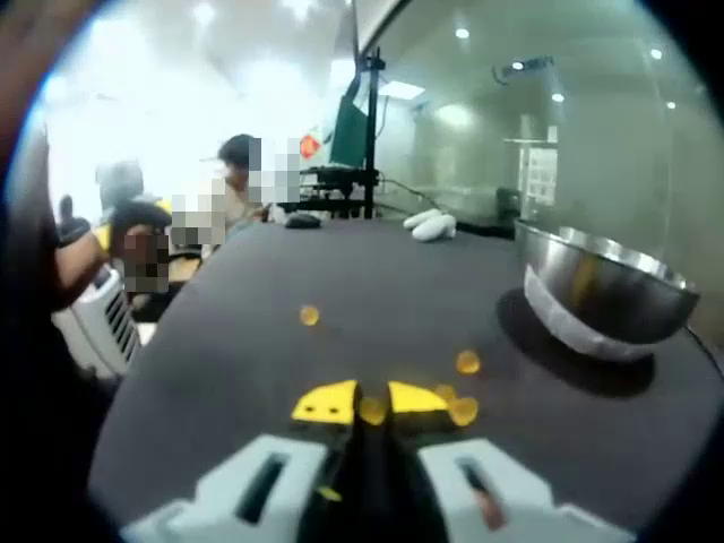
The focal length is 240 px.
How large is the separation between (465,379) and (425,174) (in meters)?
1.038

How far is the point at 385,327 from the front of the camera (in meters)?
0.188

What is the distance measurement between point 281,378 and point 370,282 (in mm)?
165

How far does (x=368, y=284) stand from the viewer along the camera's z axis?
26.6 cm

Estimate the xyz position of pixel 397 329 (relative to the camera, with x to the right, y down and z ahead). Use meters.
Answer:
(0.021, 0.044, 0.185)

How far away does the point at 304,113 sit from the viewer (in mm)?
2696

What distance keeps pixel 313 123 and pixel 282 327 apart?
11.278 feet

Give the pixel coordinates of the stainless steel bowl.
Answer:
(600, 296)

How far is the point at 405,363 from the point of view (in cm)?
14.8

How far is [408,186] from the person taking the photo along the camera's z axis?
1.187 m

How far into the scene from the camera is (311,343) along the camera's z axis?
0.164 meters

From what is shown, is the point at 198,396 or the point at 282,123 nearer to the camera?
the point at 198,396

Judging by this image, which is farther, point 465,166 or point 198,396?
point 465,166

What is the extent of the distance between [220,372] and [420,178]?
1128 mm

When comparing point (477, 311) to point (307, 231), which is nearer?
point (477, 311)

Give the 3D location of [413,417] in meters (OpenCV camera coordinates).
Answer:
(0.015, 0.052, 0.074)

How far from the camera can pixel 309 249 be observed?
39.8cm

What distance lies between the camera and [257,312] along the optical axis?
19.8 centimetres

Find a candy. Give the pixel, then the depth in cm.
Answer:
(372,412), 10.8 cm

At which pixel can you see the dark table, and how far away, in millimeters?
[283,362], 142 millimeters
